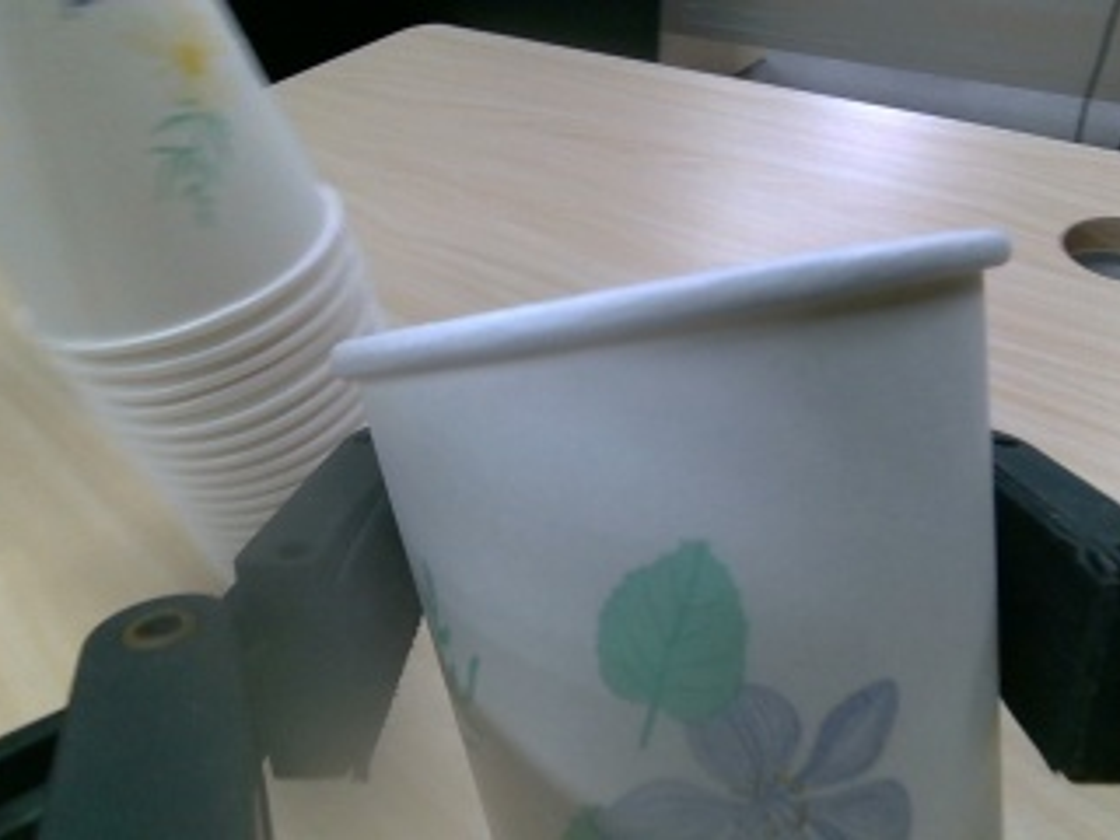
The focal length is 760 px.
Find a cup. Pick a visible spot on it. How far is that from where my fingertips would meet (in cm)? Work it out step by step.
Where the fingertips would meet: pixel (671, 463), depth ≈ 11.2 cm
Cup: pixel (687, 449), depth ≈ 5.7 cm
Forward = object depth - fingertip depth = 5.7 - 11.2 = -5.5 cm
Right of the fingertips ≈ -0.3 cm
Down from the fingertips ≈ -0.4 cm
Total distance = √(forward² + right² + down²) = √((-5.5)² + (-0.3)² + (-0.4)²) = 5.5 cm
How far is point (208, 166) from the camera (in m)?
0.143
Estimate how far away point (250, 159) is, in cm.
15.0
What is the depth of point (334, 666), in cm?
7.0
